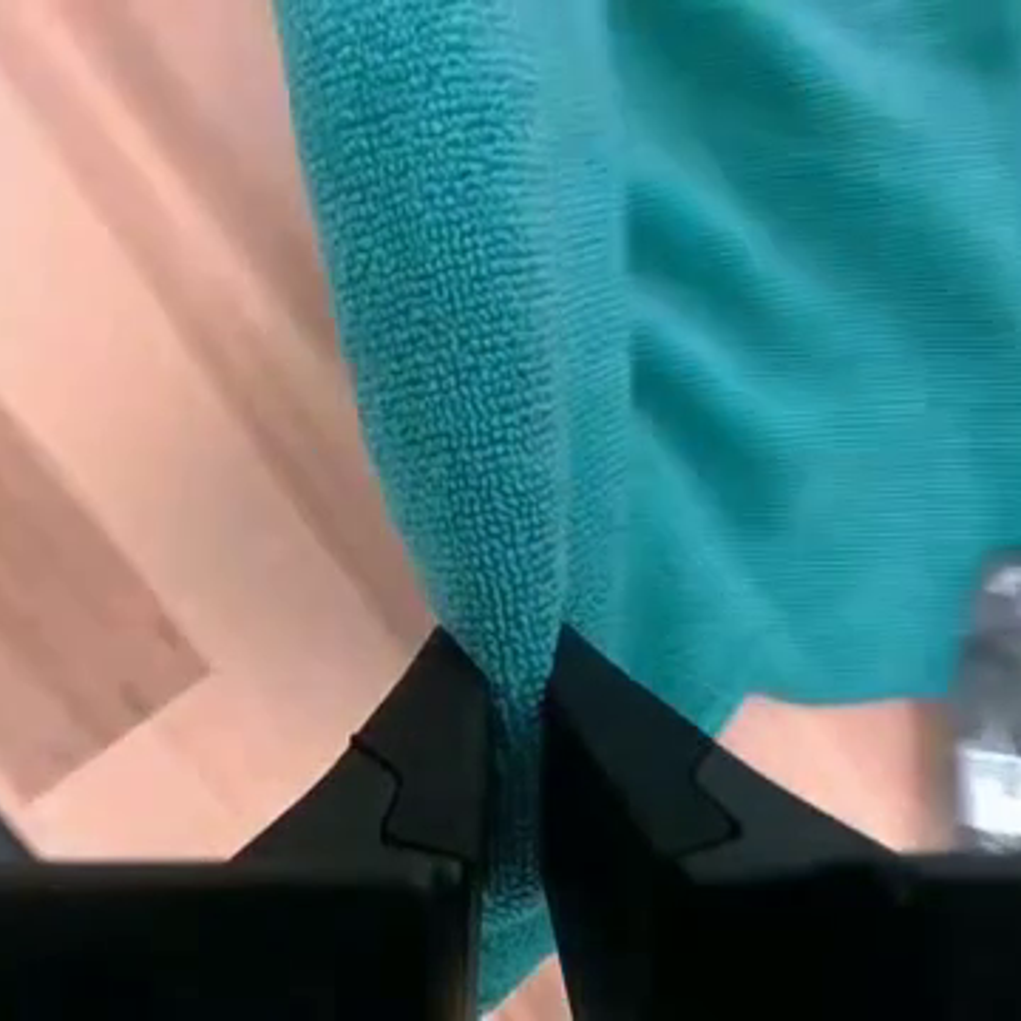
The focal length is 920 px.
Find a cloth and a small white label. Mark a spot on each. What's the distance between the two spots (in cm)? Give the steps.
Cloth: pixel (781, 287), depth ≈ 16.0 cm
Small white label: pixel (1002, 778), depth ≈ 17.3 cm
Gap across the image ≈ 10.2 cm
Depth gap = 17.3 - 16.0 = 1.3 cm
Distance = √(gap across the image² + depth gap²) = √(10.2² + 1.3²) = 10.3 cm
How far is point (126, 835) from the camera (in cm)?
17.6
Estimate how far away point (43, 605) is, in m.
0.169
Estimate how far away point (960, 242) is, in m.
0.157
